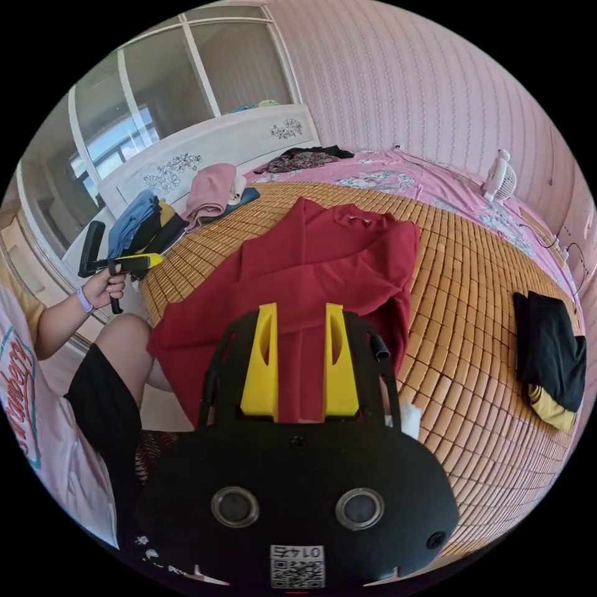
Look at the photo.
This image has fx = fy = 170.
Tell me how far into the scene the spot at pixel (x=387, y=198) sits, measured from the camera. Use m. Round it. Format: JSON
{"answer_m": 0.49}

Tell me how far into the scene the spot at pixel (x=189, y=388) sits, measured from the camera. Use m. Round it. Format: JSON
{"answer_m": 0.23}

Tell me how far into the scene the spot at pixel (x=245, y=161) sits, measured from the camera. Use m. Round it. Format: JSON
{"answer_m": 0.99}

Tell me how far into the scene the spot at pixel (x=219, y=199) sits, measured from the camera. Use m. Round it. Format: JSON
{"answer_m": 0.57}

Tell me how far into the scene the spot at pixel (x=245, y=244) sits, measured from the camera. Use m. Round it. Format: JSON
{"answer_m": 0.41}

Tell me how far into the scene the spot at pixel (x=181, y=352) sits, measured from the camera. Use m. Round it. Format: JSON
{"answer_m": 0.27}

